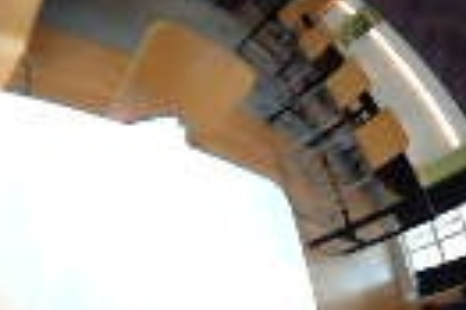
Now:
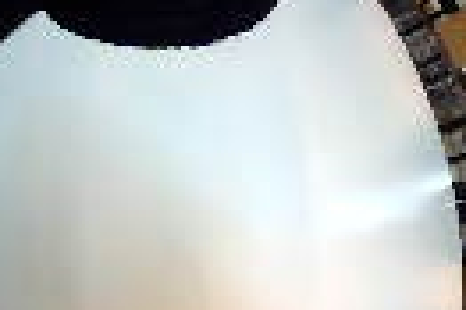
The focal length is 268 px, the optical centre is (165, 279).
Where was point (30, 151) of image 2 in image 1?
out of view
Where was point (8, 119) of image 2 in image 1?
out of view
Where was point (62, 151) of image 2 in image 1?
out of view
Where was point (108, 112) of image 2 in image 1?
out of view
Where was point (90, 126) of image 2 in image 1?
out of view
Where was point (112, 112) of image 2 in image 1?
out of view
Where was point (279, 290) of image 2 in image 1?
out of view
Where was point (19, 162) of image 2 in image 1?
out of view
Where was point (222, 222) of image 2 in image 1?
out of view
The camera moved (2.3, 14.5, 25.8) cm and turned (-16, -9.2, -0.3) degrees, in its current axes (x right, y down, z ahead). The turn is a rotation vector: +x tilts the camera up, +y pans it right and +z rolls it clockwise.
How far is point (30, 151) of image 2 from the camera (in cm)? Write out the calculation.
Match in image 1: out of view, so can't triangulate
Depth by eye ≈ 9.4 cm
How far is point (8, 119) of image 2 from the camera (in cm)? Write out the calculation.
Match in image 1: out of view, so can't triangulate
Depth by eye ≈ 9.1 cm
